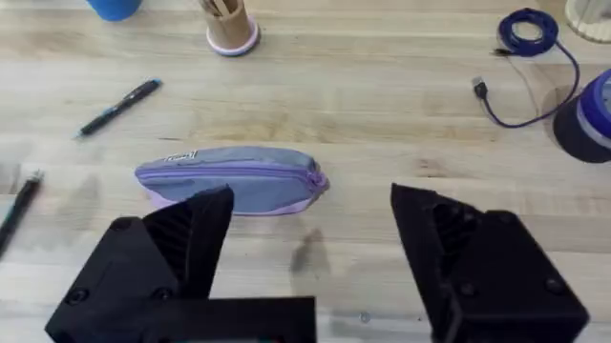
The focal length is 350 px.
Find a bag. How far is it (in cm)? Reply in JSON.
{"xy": [231, 179], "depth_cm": 38.4}
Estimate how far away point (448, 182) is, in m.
0.468
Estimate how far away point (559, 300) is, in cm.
10.1
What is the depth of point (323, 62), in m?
0.534
